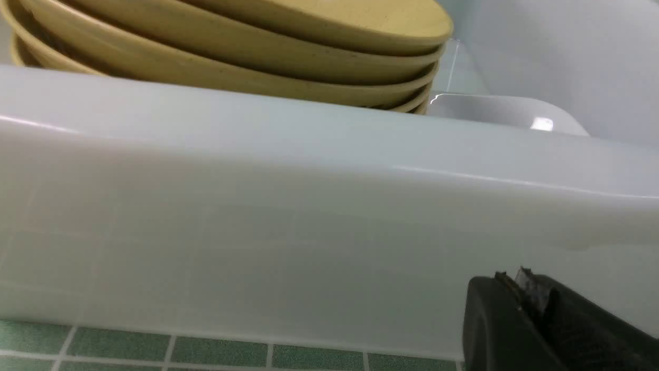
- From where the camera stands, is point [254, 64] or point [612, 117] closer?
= point [254, 64]
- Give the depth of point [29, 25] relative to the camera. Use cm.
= 18.2
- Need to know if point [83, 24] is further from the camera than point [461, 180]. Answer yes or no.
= yes
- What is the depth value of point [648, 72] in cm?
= 28.3
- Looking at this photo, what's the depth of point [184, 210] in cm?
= 14.4
